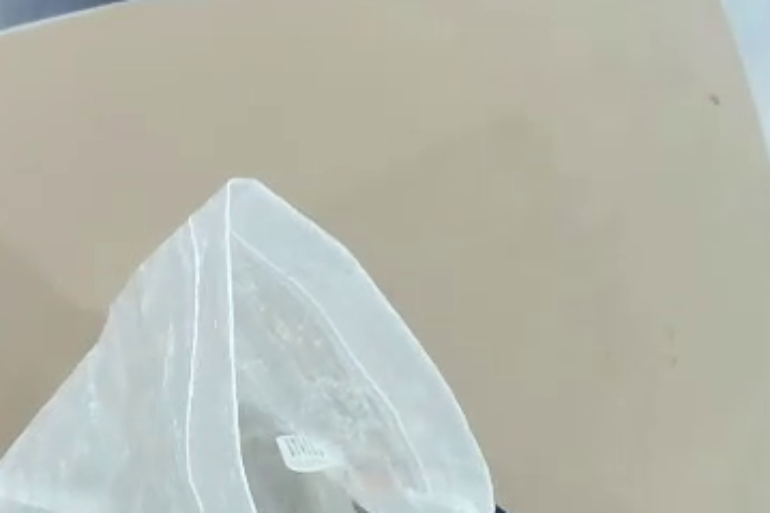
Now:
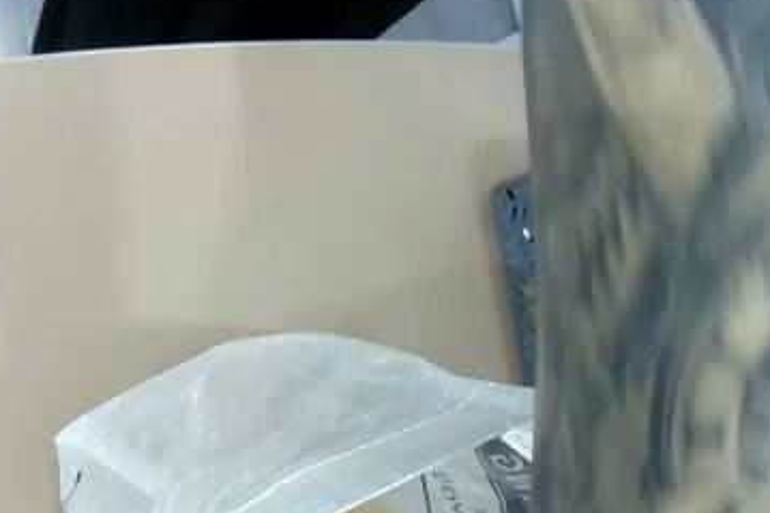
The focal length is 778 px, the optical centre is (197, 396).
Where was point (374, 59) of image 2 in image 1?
[241, 4]
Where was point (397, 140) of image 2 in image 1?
[281, 94]
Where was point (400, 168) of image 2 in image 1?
[286, 126]
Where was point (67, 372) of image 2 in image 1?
out of view
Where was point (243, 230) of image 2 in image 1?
[99, 231]
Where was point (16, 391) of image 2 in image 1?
out of view
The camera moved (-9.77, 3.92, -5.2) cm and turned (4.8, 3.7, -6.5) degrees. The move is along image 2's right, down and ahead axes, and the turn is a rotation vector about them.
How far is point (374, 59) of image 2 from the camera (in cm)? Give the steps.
Same point in image 1: (241, 4)
Lens distortion: too large to triangulate
Estimated depth ~ 48.6 cm
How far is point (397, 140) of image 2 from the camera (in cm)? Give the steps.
Same point in image 1: (281, 94)
Lens distortion: too large to triangulate
Estimated depth ~ 49.9 cm
